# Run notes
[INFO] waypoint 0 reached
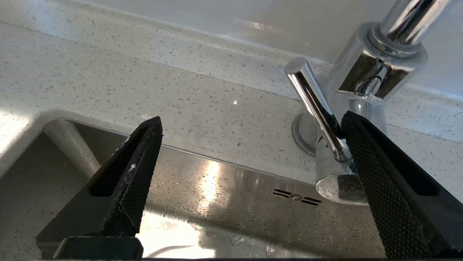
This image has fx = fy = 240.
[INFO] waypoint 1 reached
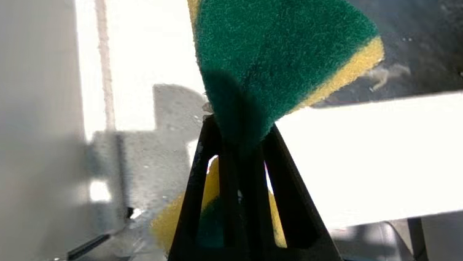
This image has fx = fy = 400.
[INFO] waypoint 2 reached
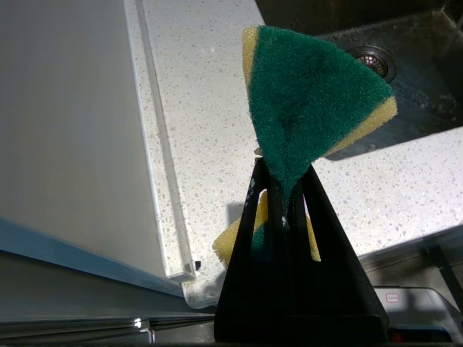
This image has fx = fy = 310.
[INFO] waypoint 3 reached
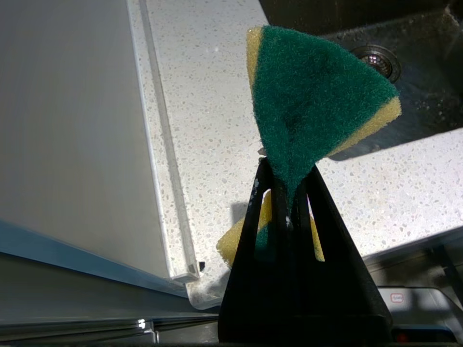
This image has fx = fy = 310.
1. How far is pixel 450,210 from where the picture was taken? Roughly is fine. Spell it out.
eleven inches
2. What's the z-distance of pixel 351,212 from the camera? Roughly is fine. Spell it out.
twelve inches
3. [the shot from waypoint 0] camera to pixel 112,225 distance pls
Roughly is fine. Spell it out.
three inches
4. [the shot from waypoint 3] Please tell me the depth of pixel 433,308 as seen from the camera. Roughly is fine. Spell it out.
thirty-three inches
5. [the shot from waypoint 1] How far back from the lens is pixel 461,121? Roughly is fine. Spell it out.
fourteen inches
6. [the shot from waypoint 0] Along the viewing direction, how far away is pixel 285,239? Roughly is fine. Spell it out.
fourteen inches
